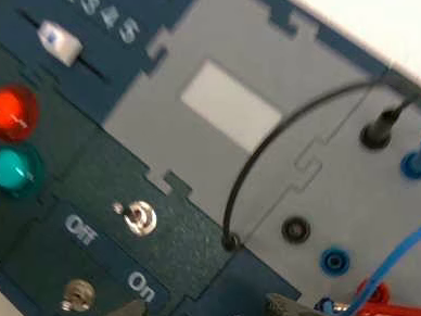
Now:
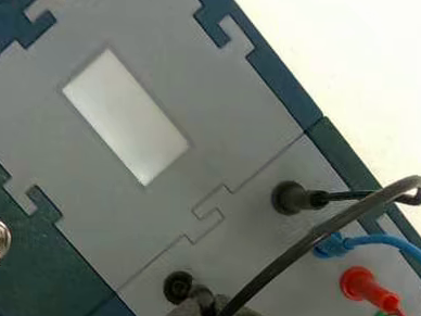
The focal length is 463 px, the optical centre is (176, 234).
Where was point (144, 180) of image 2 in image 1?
[251, 150]
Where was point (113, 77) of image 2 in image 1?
[216, 79]
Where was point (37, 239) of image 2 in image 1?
[175, 212]
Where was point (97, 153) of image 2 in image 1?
[211, 137]
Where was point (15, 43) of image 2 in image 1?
[141, 74]
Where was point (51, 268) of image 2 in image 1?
[189, 233]
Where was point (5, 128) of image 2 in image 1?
[142, 134]
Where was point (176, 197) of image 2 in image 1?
[279, 156]
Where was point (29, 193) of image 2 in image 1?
[165, 178]
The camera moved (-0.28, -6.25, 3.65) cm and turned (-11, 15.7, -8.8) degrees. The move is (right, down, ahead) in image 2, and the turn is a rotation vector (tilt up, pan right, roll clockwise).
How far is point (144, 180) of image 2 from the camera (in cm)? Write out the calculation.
Same point in image 1: (251, 150)
Lens distortion: small
Without the rotation = (251, 150) rotated by (11, -15.7, 8.8) degrees = (144, 58)
Shift in y = 58 - 180 = -122 px
Pixels from centre = 58 - 234 = -176 px
Depth = (focal length · move down - pixels from centre · move ahead) / shift = (463 · (-6.25) - (-176) · 3.65) / (-122) = (-2893.75 - (-642.4)) / (-122) = -2251.35 / (-122) = 18.5 cm
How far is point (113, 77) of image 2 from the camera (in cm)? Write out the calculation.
Same point in image 1: (216, 79)
Lens distortion: small
Without the rotation = (216, 79) rotated by (11, -15.7, 8.8) degrees = (119, -31)
Shift in y = -31 - 77 = -108 px
Pixels from centre = -31 - 234 = -265 px
Depth = (focal length · move down - pixels from centre · move ahead) / shift = (463 · (-6.25) - (-265) · 3.65) / (-108) = (-2893.75 - (-967.25)) / (-108) = -1926.5 / (-108) = 17.8 cm
